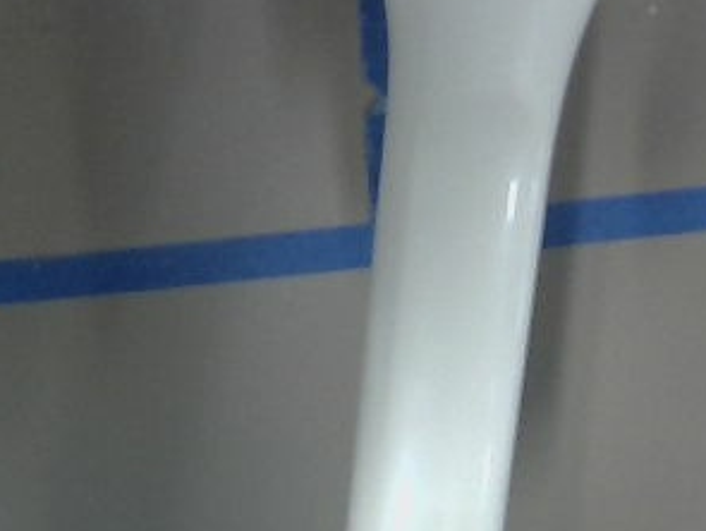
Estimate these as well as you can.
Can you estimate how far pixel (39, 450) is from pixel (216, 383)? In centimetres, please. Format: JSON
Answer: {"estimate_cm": 4.3}
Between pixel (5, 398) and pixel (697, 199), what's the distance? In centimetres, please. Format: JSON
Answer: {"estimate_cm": 14.8}
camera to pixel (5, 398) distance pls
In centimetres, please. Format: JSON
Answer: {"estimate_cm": 23.5}
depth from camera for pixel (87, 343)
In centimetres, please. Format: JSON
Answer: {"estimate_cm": 23.1}
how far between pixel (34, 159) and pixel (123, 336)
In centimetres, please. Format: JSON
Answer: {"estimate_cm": 4.2}
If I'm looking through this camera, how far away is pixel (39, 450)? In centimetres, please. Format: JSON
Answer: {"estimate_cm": 24.2}
